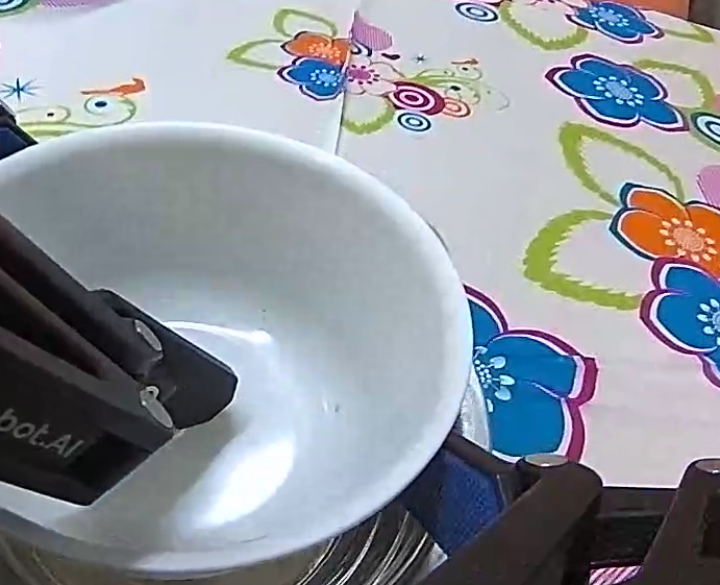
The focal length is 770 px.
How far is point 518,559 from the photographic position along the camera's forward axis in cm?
7.7

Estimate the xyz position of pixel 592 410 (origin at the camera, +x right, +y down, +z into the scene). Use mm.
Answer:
(80, 40, 254)

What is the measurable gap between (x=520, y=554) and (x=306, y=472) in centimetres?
7.8

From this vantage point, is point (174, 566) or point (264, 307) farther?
point (264, 307)

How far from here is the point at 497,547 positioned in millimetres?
79

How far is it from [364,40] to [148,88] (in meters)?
0.130

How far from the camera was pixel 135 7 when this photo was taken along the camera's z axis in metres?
0.406

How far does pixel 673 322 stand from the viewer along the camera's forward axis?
0.291 metres

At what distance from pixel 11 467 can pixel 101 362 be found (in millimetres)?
20

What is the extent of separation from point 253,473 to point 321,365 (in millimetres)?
29

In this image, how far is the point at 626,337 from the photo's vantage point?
0.281 m

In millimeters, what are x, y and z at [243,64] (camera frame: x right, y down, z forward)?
(-56, -114, 376)

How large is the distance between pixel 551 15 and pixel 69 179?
417 mm

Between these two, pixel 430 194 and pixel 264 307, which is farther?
pixel 430 194

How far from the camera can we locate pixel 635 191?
0.353 meters

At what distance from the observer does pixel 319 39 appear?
409 millimetres

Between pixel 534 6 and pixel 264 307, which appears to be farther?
pixel 534 6

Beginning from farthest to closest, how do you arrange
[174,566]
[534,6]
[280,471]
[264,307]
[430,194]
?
[534,6], [430,194], [264,307], [280,471], [174,566]

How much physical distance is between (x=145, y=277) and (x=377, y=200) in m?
0.057

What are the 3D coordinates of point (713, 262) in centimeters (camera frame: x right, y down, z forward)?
(16.1, -1.0, 32.5)

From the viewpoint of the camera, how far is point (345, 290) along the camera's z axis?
164 millimetres

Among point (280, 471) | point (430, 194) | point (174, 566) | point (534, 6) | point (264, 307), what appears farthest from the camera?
point (534, 6)

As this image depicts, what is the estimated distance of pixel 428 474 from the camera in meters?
0.124
